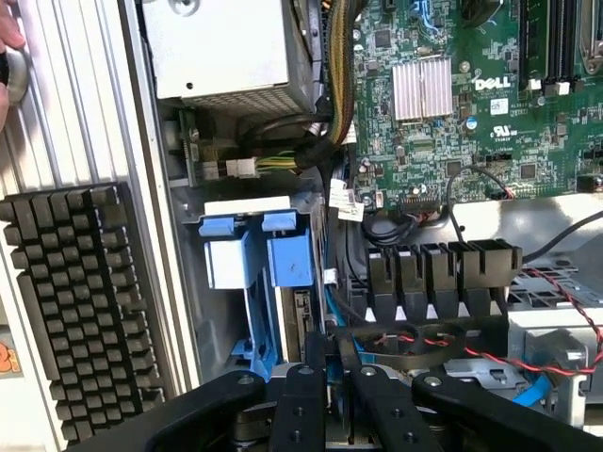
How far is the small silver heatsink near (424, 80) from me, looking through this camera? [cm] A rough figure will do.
29 cm.
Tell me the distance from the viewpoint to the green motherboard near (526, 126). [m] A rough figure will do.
0.29 m.
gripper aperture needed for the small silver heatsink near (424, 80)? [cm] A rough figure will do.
4 cm.
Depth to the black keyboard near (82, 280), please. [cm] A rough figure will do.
36 cm.
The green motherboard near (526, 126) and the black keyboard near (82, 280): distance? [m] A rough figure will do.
0.42 m.
